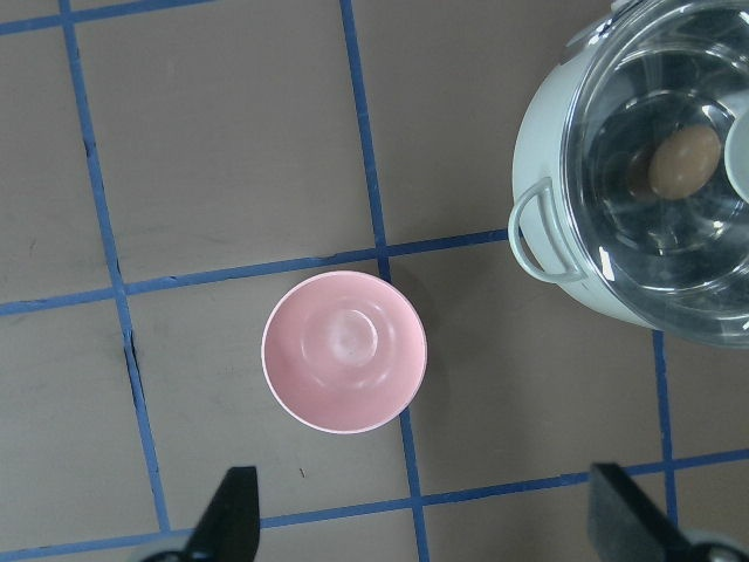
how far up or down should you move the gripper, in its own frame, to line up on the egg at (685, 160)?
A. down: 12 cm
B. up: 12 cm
B. up: 12 cm
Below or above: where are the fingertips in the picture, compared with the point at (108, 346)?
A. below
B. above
A. below
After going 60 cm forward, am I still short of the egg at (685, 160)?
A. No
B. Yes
A. No
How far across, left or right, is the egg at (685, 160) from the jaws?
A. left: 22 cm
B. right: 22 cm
B. right: 22 cm
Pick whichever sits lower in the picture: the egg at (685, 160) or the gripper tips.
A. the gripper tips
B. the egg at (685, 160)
A. the gripper tips
